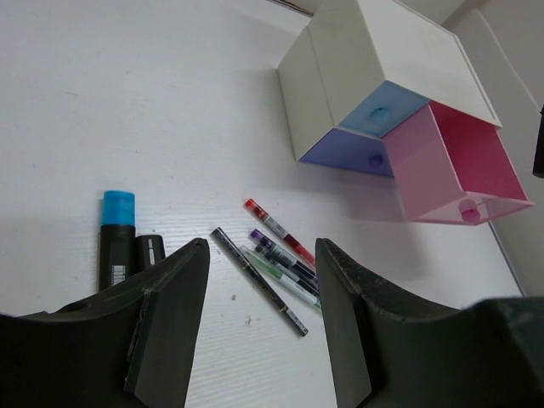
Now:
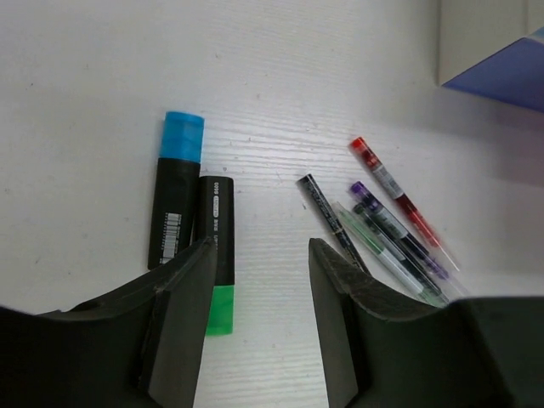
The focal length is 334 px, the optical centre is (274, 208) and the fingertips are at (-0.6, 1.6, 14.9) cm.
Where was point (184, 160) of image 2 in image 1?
[122, 224]
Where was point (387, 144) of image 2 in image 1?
[270, 202]
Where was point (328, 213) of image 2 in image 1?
[237, 253]
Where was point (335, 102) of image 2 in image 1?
[228, 177]
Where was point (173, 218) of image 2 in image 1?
[119, 269]
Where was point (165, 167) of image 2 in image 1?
[107, 231]
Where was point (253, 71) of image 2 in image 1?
[166, 161]
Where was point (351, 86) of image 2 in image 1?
[238, 165]
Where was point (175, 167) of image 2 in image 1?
[116, 230]
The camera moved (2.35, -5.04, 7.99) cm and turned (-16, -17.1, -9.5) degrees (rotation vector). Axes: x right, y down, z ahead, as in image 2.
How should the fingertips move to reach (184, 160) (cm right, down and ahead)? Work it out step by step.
Same point in image 1: (122, 224)
Lens distortion: small
Corrected for the turn = (122, 224) rotated by (16, 17.1, 9.5) degrees = (235, 115)
Parallax in x = 235 - 184 = 51 px
Pixels from centre = 235 - 274 = -39 px
Depth = (focal length * move right - pixels from centre * move ahead) / parallax = (334 * 2.35 - (-39) * 7.99) / 51 = (784.9 - (-311.61)) / 51 = 1096.51 / 51 = 21.5 cm
Right of the camera = (x - centre x) * depth / focal length = (184 - 274) * 21.5 / 334 = -5.8 cm
Down from the camera = (y - centre y) * depth / focal length = (160 - 208) * 21.5 / 334 = -3.1 cm
Offset = (right, down, depth) - fingertips = (-5.8, -3.1, 21.5) - (-0.6, 1.6, 14.9) = (-5.2, -4.7, 6.6) cm
Between the fingers? no
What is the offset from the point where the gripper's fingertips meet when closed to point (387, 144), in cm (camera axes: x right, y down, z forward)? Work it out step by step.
Same point in image 1: (270, 202)
Lens distortion: small
Corrected for the turn = (270, 202) rotated by (16, 17.1, 9.5) degrees = (384, 111)
Parallax in y = 111 - 144 = -33 px
Pixels from centre = 111 - 208 = -97 px
Depth = (focal length * move down - pixels from centre * move ahead) / parallax = (334 * (-5.04) - (-97) * 7.99) / (-33) = (-1683.36 - (-775.03)) / (-33) = -908.33 / (-33) = 27.5 cm
Right of the camera ~ 9.3 cm
Down from the camera ~ -5.4 cm
Offset = (right, down, depth) - fingertips = (9.3, -5.4, 27.5) - (-0.6, 1.6, 14.9) = (9.9, -7.0, 12.6) cm
Between the fingers? no
